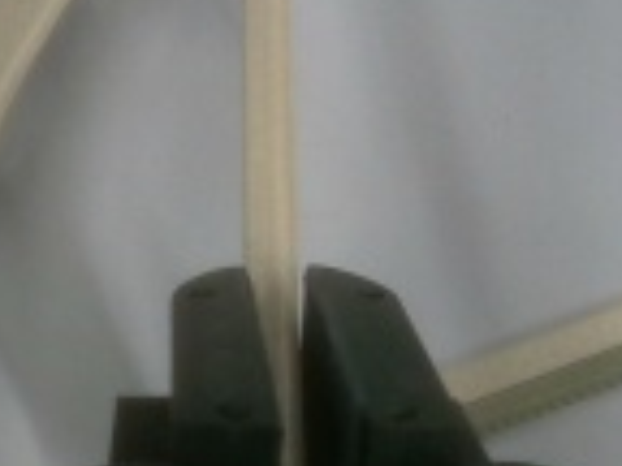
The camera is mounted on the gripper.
Input: How far from the camera would you say the spot at (x=546, y=235) is in mm?
Output: 163 mm.
Input: How far from the camera would you say the spot at (x=619, y=256) is in mm?
Output: 163 mm.
Input: How far from the camera would you say the spot at (x=356, y=433) is in mm?
Output: 76 mm.
Input: How far from the camera would you say the spot at (x=615, y=6) is in mm?
Output: 170 mm.
Input: How far from the camera would you say the spot at (x=105, y=170) is in mm?
Output: 165 mm.
Input: How far from the camera would you say the spot at (x=403, y=338) is in mm?
Output: 88 mm.
